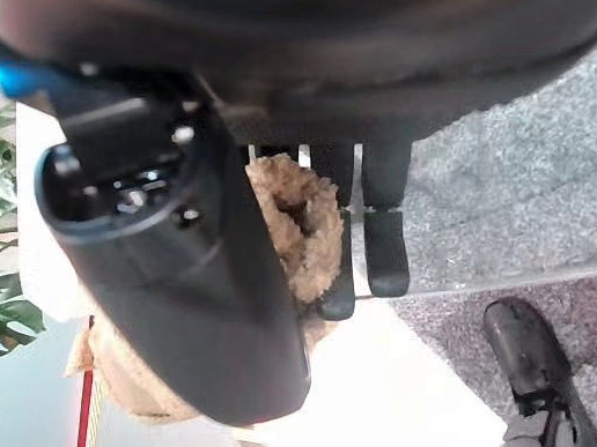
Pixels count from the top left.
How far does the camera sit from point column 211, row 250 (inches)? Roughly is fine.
Its depth is about 2 in.
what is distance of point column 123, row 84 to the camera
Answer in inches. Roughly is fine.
That's 2 in.
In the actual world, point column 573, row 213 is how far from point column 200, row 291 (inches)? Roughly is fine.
22 in or so.
